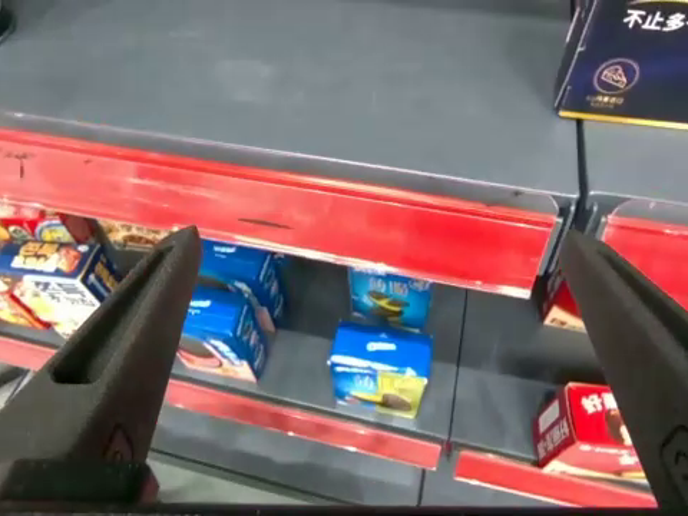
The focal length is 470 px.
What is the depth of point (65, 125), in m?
0.24
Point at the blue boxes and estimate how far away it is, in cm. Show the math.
Pixel: (381, 366)
Edges: (330, 357), (427, 378)
Span in the image = sqrt((427 - 330)**2 + (378 - 357)**2) = 99 px
True span ~ 10.1 cm
Distance = focal length * true span / span in the image = 470 * 10.1 / 99 = 47.9 cm
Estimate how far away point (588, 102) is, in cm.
21.8
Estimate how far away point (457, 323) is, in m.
0.64
